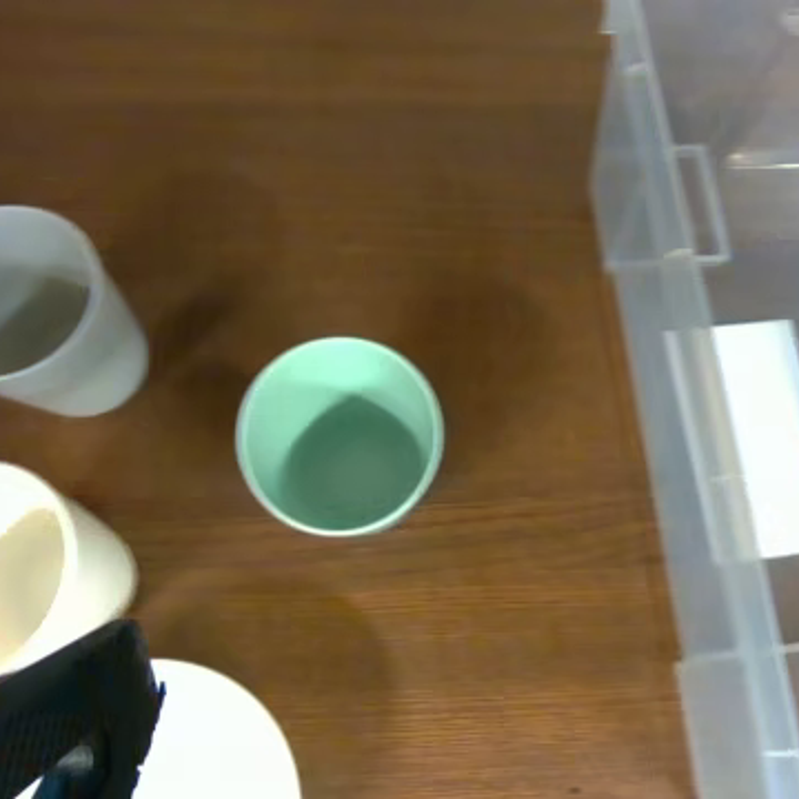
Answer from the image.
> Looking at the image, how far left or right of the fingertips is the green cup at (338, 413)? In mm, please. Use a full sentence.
The side offset from the fingertips to the green cup at (338, 413) works out to 79 millimetres left.
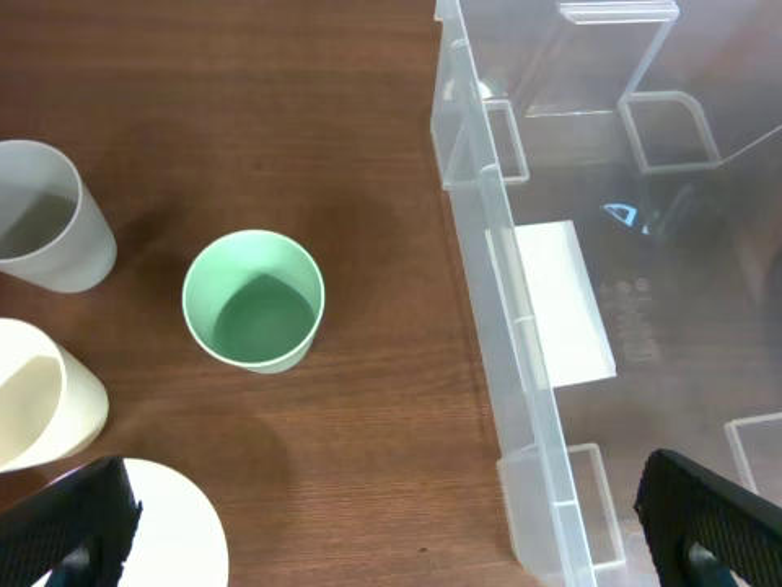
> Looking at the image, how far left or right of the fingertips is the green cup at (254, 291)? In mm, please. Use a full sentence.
The side offset from the fingertips to the green cup at (254, 291) works out to 92 millimetres left.
